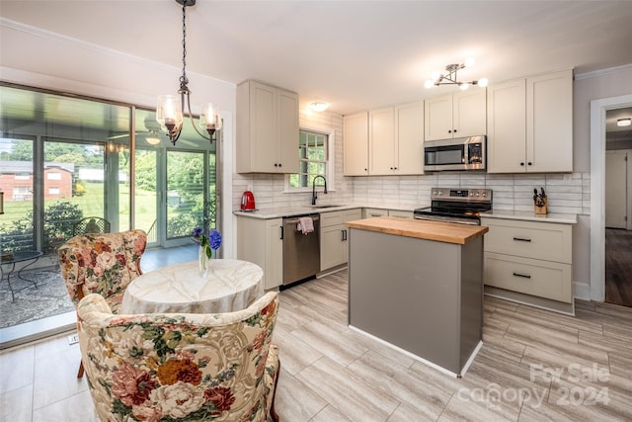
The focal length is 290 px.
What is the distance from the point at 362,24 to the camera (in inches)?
90.4

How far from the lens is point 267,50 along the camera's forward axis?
8.98ft

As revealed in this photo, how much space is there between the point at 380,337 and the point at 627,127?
6428 millimetres

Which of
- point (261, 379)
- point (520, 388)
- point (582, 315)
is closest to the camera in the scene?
point (261, 379)

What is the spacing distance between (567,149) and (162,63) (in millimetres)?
4303

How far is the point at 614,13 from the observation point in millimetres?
2150

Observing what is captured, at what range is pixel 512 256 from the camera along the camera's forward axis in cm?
323

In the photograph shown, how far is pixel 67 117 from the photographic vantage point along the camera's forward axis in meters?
2.61

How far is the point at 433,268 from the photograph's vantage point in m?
2.03

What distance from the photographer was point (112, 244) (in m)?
2.20

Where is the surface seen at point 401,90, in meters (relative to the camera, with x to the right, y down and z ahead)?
(1.11, -1.57, 3.85)

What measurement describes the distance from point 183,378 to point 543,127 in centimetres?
397

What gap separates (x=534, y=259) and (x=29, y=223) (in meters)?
4.76

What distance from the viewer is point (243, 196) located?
3.75 metres

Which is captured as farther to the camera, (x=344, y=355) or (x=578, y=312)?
(x=578, y=312)

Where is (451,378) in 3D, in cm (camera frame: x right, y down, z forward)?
(90, 111, 196)

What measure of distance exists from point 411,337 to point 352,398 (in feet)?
2.19

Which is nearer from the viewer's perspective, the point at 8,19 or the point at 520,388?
the point at 520,388

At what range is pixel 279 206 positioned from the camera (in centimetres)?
427

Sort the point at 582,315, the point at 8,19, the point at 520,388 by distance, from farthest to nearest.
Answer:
the point at 582,315
the point at 8,19
the point at 520,388

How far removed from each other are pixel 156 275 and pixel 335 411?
4.39 feet

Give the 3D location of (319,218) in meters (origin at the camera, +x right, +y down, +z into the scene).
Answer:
(0.05, 0.11, 3.96)

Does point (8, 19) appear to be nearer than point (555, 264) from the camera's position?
Yes
